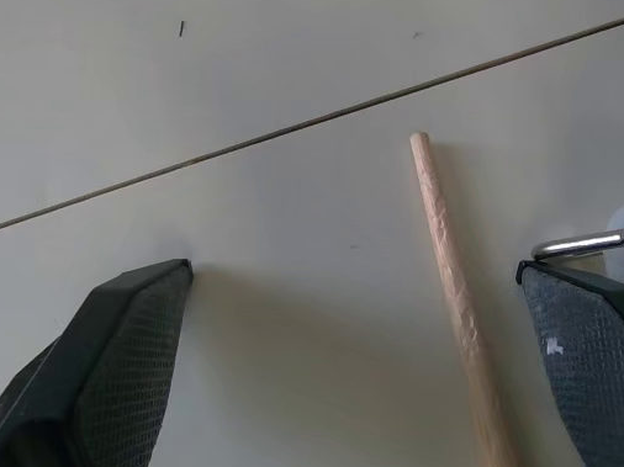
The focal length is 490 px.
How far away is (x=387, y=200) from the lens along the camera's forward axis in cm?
10.9

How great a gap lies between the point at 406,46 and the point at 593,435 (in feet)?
0.300

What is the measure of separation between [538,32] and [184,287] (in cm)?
10.4

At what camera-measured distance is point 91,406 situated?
6.0 cm

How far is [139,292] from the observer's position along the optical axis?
0.249 ft

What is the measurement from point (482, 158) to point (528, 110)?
0.017 m

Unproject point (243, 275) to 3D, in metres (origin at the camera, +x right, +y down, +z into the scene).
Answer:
(-0.015, 0.009, 0.105)

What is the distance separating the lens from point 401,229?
108 millimetres

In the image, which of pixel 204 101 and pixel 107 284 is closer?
pixel 107 284

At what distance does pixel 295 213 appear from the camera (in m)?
0.109

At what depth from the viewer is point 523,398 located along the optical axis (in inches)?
3.90

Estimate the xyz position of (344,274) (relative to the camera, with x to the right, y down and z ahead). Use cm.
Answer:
(0.7, 0.9, 10.5)

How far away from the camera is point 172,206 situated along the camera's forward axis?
0.110m

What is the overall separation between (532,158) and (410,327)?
0.048 meters

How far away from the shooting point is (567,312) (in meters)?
0.081

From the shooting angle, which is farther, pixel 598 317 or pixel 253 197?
pixel 253 197

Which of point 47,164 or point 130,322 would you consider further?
point 47,164

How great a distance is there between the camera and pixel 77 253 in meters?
0.107

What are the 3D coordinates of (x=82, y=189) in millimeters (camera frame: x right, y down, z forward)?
(-53, -10, 111)

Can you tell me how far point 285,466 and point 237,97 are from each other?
0.267ft

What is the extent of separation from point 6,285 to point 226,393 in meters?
0.054
